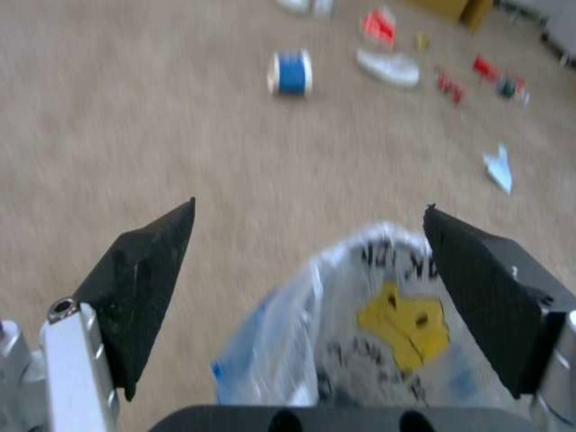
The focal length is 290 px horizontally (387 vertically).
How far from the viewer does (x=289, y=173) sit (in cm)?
63.0

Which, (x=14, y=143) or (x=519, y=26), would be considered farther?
(x=519, y=26)

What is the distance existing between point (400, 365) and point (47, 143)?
23.82 inches

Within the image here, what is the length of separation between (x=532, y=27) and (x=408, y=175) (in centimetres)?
183.7

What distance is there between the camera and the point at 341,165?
0.690m

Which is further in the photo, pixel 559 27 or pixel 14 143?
pixel 559 27

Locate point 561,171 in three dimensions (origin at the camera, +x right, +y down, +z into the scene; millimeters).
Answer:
(958, -128, 1025)

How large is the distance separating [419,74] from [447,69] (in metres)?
0.228

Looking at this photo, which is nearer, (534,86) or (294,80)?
(294,80)

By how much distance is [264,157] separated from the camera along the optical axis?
2.063 ft

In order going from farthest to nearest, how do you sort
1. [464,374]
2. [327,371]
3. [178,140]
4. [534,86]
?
[534,86] → [178,140] → [327,371] → [464,374]

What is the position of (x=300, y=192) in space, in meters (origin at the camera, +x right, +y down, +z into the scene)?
(0.025, -0.043, 0.613)

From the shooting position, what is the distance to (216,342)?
428 millimetres

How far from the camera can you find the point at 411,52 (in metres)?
1.109

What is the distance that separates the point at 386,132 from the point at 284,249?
1.468 ft

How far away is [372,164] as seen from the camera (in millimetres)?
726

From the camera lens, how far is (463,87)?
110.3 cm

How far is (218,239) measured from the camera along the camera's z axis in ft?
1.658

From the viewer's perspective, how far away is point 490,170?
86.8 centimetres

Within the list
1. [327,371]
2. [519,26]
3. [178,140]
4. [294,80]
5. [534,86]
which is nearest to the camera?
[327,371]

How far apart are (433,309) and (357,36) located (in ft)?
3.088

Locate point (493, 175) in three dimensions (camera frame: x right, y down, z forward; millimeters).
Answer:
(608, -99, 867)

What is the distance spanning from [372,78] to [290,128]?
38.9 cm
